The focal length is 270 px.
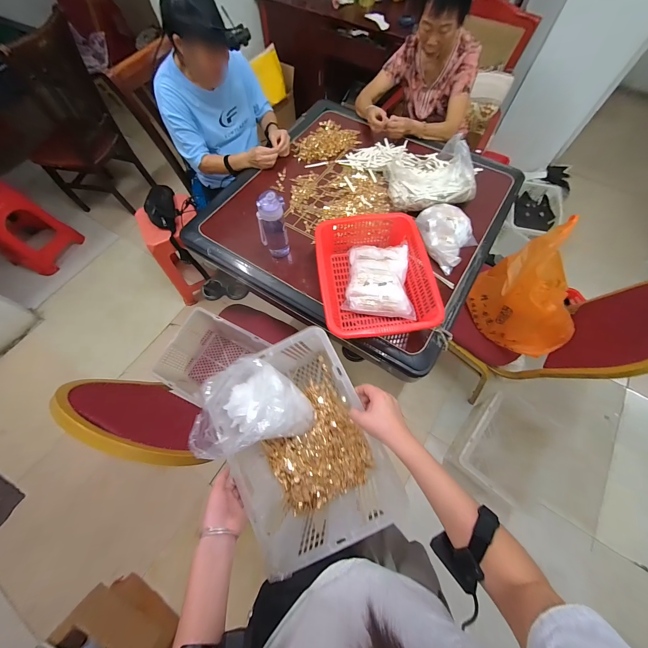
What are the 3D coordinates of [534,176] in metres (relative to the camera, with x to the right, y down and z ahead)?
(1.615, -1.132, 2.095)

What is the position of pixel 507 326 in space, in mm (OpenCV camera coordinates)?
(703, 10, 1047)

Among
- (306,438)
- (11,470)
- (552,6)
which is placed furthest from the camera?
(552,6)

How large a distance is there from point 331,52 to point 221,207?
1731 mm

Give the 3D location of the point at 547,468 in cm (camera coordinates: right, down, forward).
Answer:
(101.7, 65.7, 124.0)

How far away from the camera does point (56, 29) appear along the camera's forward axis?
4.157ft

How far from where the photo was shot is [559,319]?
914 mm

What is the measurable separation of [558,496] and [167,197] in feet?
7.46

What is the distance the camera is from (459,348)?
1.20 m

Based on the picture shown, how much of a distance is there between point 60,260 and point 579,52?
3.46 metres

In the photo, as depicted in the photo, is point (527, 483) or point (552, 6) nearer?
point (527, 483)

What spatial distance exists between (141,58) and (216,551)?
1.63 metres

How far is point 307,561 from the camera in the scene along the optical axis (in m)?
0.49

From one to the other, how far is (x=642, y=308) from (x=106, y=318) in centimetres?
250.3

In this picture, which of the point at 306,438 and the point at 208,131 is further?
the point at 208,131

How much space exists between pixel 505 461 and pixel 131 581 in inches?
66.37

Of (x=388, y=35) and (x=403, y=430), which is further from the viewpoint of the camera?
(x=388, y=35)

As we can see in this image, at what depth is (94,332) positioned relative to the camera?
5.541ft

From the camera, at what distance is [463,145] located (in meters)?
0.91

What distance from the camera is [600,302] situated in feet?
3.36

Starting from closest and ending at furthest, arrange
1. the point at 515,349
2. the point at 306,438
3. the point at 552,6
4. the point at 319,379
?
the point at 306,438 < the point at 319,379 < the point at 515,349 < the point at 552,6

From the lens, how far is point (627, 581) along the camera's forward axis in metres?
1.11

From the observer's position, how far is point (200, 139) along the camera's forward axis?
1.13 meters
